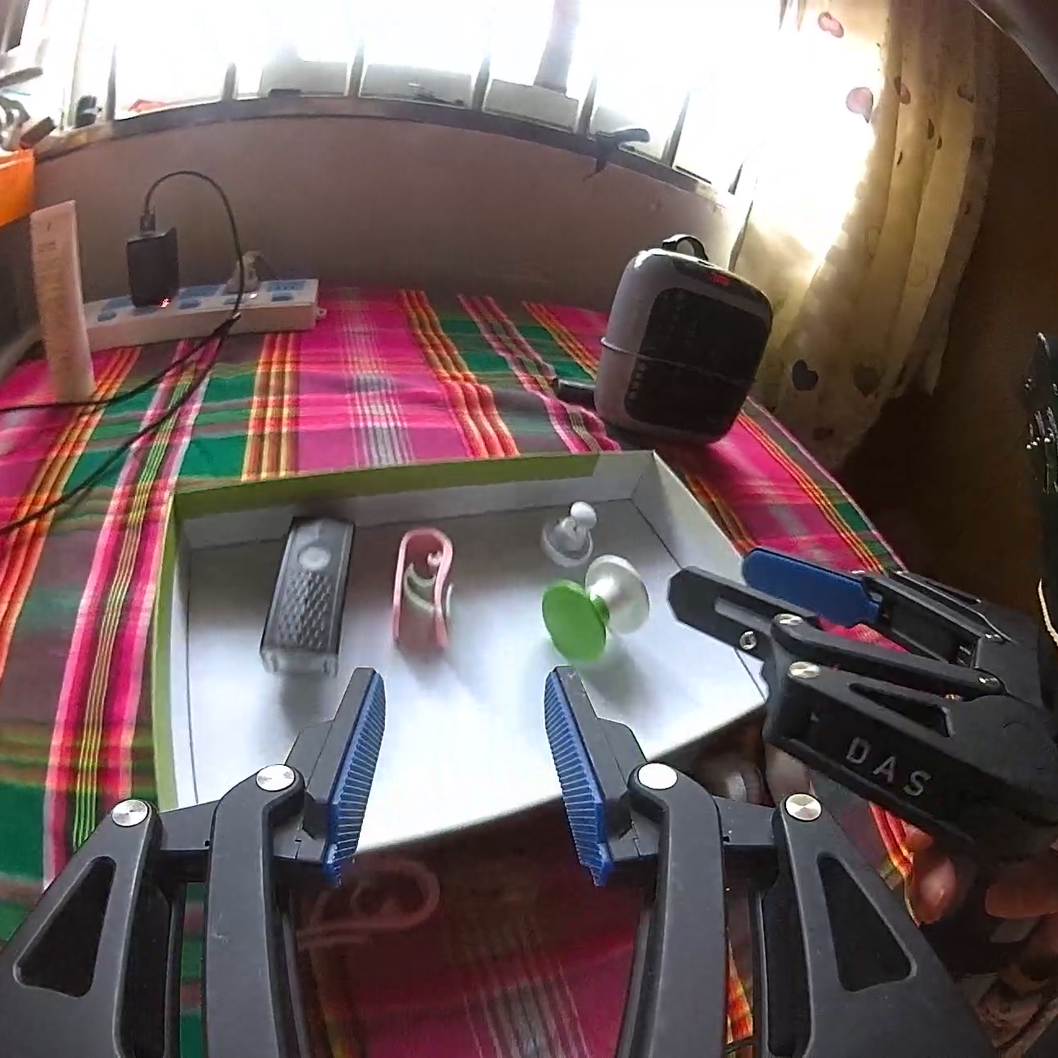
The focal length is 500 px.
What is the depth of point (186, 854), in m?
0.062
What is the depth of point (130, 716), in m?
0.147
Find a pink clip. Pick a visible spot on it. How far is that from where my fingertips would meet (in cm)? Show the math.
Where the fingertips would meet: pixel (462, 684), depth ≈ 13.1 cm
Pink clip: pixel (421, 592), depth ≈ 19.5 cm
Forward = object depth − fingertip depth = 19.5 − 13.1 = 6.4 cm
Right of the fingertips ≈ -1.6 cm
Down from the fingertips ≈ -1.9 cm
Straight-line distance = √(forward² + right² + down²) = √(6.4² + (-1.6)² + (-1.9)²) = 6.9 cm
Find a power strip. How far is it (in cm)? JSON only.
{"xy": [281, 303], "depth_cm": 35.6}
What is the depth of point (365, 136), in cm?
38.5
